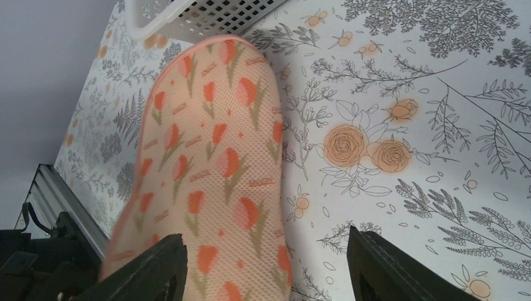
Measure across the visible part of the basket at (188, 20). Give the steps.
Physical span ≈ 14.3 cm
Edge pixels: (126, 21), (255, 21)
Apparent span = 255 - 126 = 129 px
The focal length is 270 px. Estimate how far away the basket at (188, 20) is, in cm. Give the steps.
Depth = focal length * physical span / apparent span = 270 * 14.3 / 129 = 29.9 cm
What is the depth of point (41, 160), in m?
0.63
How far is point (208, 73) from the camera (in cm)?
29.0
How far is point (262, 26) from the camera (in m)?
0.33
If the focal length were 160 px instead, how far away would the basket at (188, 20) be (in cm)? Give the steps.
Depth = focal length * physical span / apparent span = 160 * 14.3 / 129 = 17.7 cm
